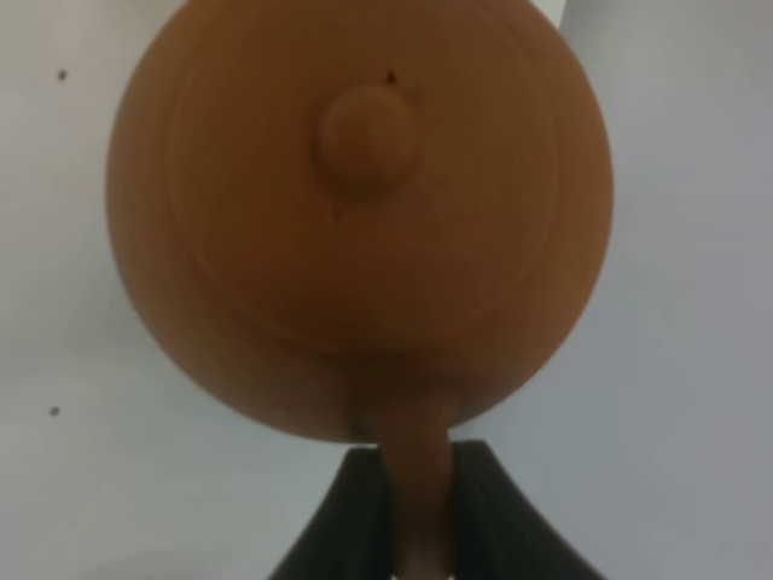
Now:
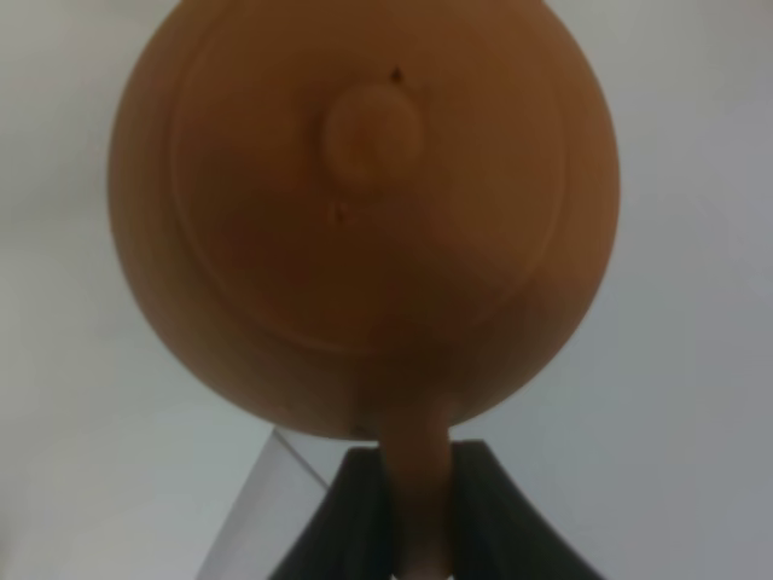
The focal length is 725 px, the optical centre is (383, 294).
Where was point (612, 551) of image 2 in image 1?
out of view
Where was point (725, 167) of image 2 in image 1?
out of view
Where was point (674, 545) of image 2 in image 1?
out of view
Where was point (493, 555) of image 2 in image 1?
on the gripper
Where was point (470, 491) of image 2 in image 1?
on the gripper
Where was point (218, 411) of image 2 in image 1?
hidden
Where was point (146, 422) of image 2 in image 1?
[309, 487]
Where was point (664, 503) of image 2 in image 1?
out of view
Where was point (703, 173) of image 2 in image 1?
out of view
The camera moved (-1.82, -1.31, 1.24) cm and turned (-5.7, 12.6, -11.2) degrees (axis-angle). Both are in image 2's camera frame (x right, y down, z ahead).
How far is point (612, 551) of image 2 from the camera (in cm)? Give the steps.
In image 1: out of view, so can't triangulate
Depth ≈ 35.0 cm
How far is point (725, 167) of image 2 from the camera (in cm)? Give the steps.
In image 1: out of view, so can't triangulate
Depth ≈ 28.6 cm
